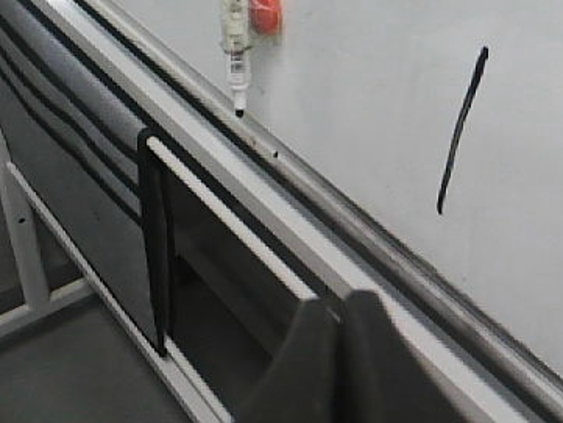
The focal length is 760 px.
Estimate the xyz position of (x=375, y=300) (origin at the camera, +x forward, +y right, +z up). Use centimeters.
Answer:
(11.0, 1.3, -1.3)

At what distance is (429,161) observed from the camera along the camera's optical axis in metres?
0.346

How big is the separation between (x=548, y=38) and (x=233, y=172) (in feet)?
0.919

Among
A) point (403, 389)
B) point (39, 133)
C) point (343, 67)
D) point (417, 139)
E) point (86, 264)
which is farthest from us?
point (86, 264)

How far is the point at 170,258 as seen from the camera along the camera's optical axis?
737 mm

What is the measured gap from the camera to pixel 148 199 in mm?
684

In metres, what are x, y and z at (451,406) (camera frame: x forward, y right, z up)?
(0.083, 0.018, -0.021)

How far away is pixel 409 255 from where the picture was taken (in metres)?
0.389

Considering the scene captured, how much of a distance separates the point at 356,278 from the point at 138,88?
9.78 inches

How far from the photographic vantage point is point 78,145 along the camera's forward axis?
0.767 meters

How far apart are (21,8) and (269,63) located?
0.435m

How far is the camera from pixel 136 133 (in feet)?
2.094

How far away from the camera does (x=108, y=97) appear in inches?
26.06

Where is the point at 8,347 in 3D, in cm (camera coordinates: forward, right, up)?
(141.4, -47.4, -23.3)

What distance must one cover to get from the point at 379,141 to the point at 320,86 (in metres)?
0.048

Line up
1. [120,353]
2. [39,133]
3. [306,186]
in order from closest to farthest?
[306,186] < [39,133] < [120,353]

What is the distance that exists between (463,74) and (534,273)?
8.9 centimetres

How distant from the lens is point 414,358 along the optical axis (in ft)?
0.304

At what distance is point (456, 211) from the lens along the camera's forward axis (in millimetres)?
345

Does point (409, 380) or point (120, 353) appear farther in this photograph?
point (120, 353)

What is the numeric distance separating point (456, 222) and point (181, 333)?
19.59 inches

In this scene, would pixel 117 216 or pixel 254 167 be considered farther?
pixel 117 216

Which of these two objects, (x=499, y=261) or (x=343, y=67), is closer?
(x=499, y=261)
